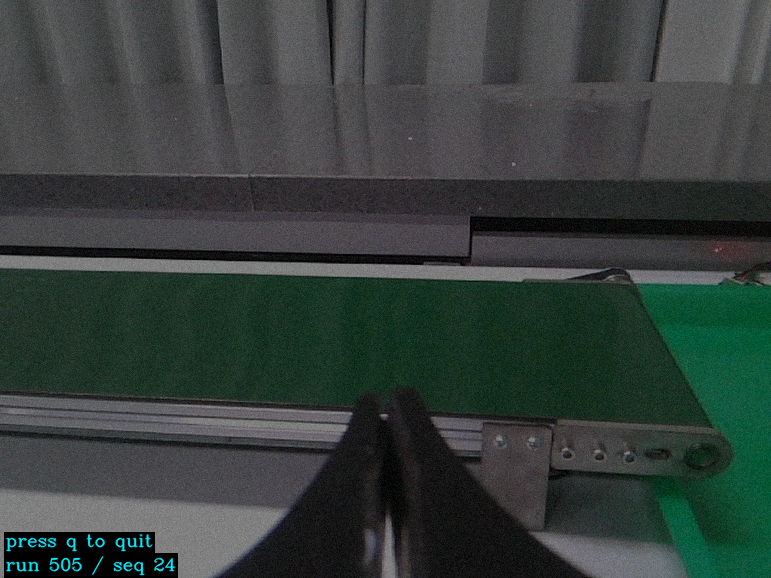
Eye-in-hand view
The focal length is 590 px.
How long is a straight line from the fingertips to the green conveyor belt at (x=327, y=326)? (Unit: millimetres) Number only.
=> 258
